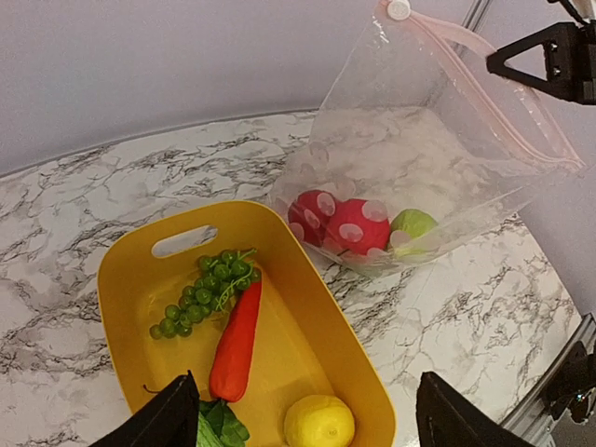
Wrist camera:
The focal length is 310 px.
Along the gripper's pointing direction, the yellow bin @ (x=309, y=353) lies ahead of the fingertips by 21 cm.
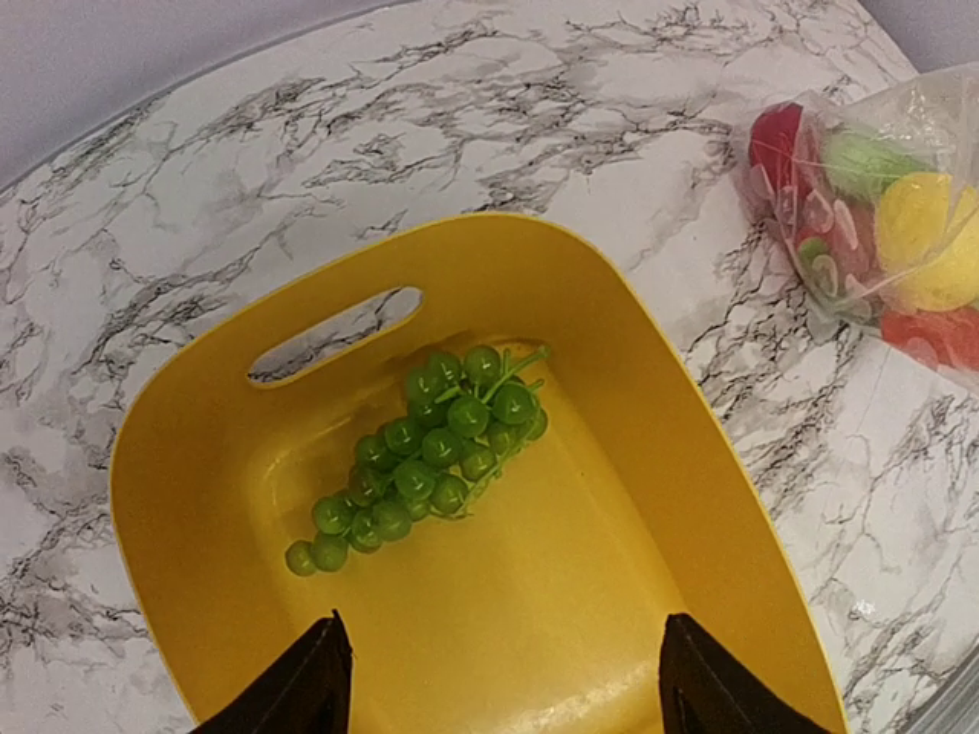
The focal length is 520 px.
Along the gripper's pointing direction, the yellow lemon @ (x=926, y=243) lies ahead of the fingertips by 15 cm.
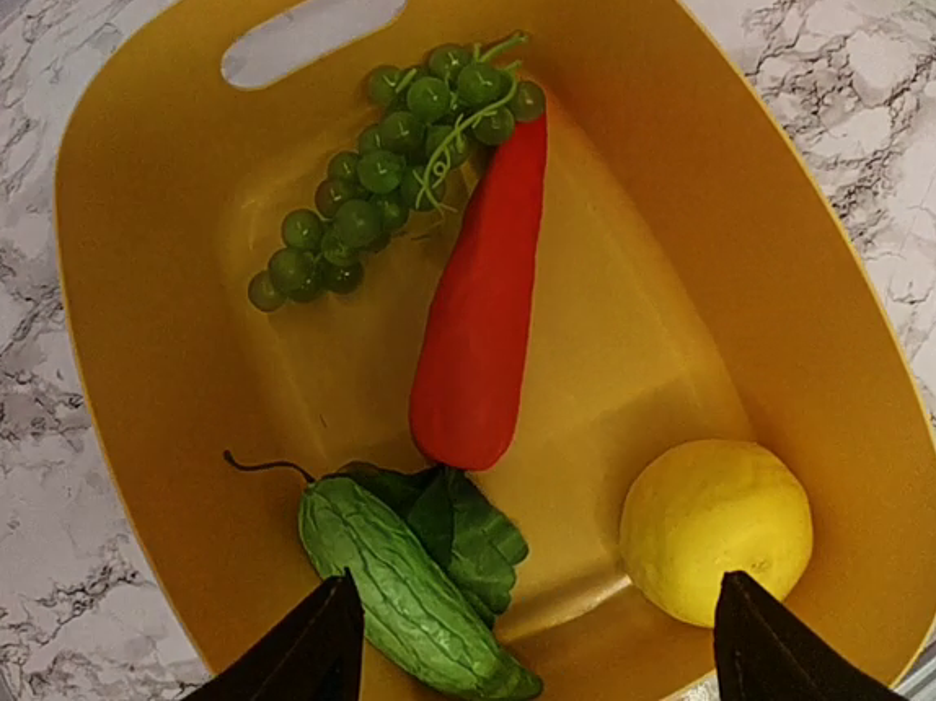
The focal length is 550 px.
Along the gripper's pointing direction, the carrot @ (x=465, y=398) lies ahead of the fingertips by 11 cm.
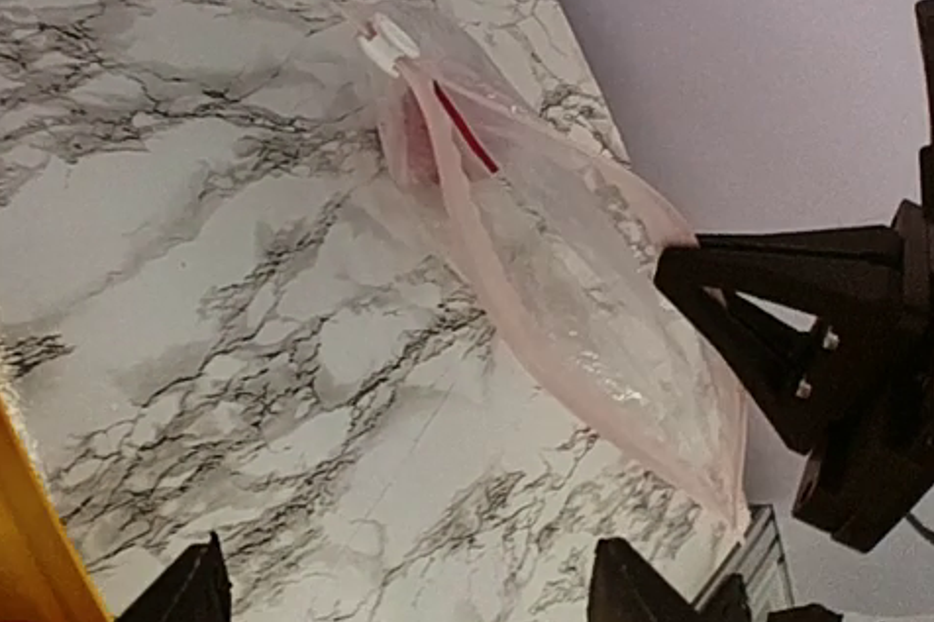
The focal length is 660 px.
Along the gripper's pointing direction, the yellow bin @ (x=10, y=564) lies ahead of the fingertips by 9 cm.
